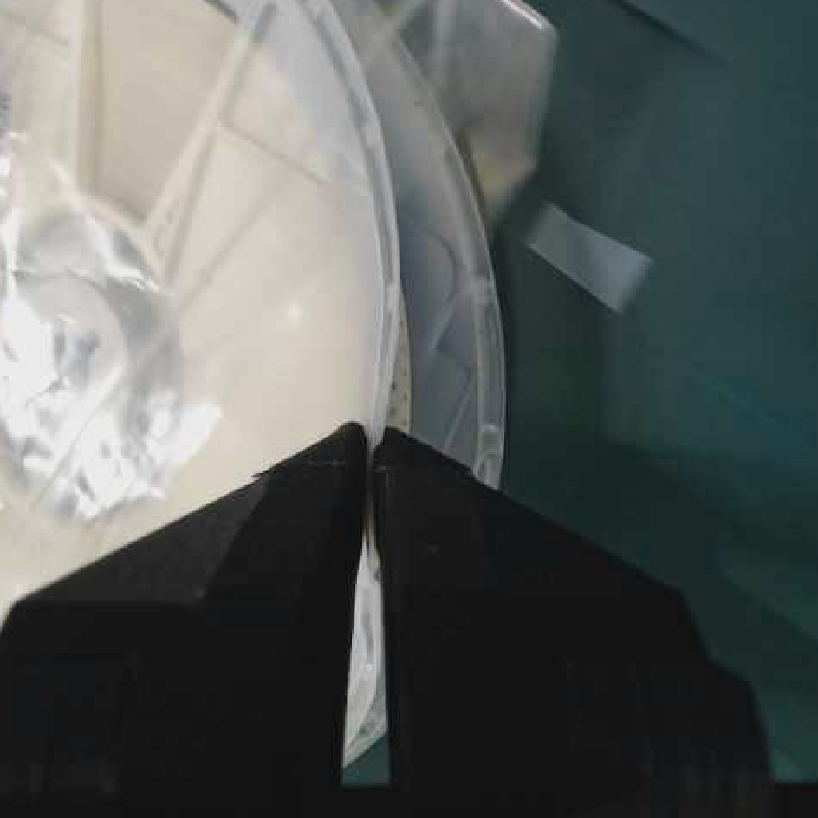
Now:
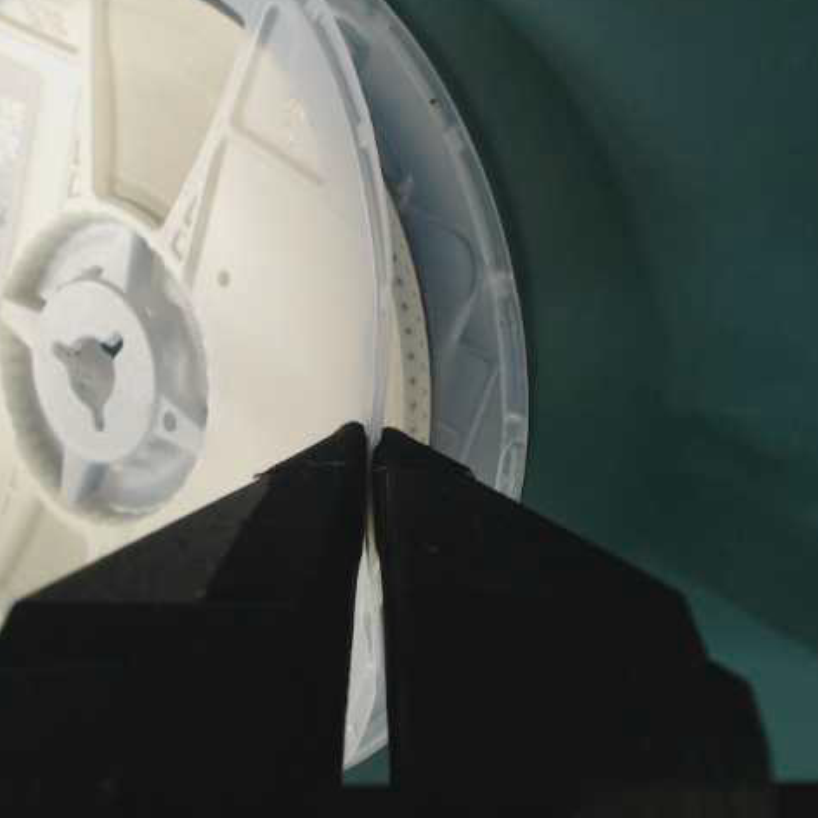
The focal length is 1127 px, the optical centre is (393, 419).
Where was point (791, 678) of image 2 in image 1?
out of view
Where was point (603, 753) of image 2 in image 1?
on the gripper
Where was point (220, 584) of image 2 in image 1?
on the gripper
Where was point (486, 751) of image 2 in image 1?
on the gripper
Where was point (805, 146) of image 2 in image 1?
out of view
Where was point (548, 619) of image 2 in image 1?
on the gripper
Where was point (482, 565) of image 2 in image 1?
on the gripper
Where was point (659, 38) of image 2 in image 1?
out of view
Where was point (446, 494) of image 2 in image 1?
on the gripper
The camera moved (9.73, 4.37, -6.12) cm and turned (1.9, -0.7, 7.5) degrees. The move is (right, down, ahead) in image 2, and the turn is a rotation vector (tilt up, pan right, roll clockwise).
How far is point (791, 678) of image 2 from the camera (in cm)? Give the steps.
In image 1: out of view, so can't triangulate
Depth ~ 15.4 cm
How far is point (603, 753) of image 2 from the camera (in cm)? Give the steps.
In image 1: it moves with the camera, so can't triangulate
Depth ~ 7.5 cm
